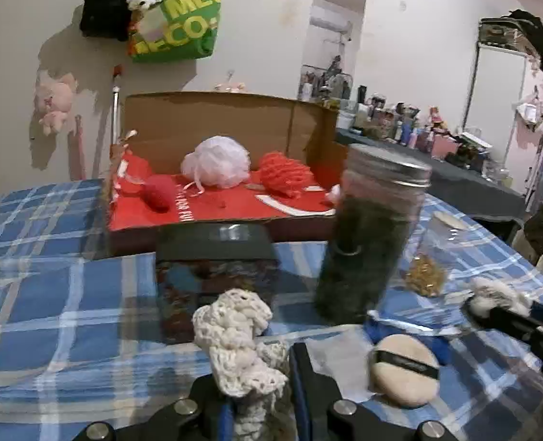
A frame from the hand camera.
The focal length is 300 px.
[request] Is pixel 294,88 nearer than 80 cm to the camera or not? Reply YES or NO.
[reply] NO
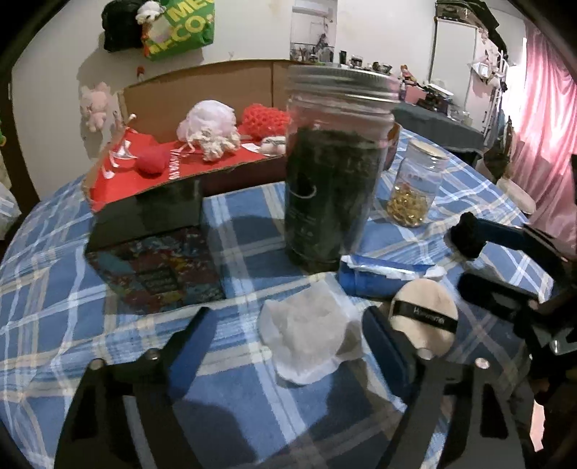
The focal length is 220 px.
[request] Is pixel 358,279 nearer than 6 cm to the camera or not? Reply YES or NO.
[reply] NO
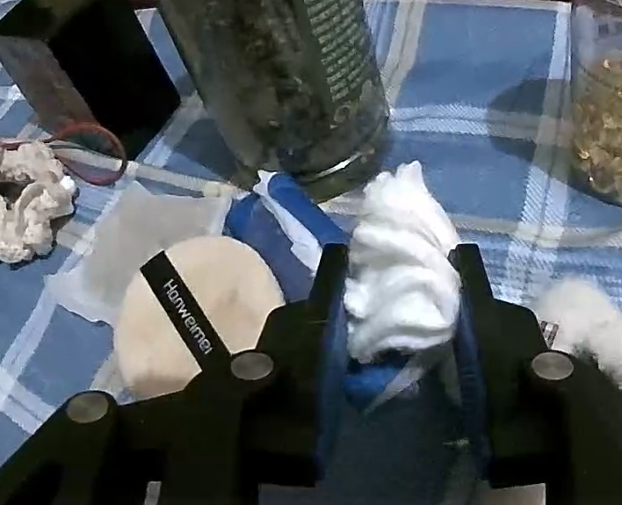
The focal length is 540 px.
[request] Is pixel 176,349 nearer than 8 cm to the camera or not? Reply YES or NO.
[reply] NO
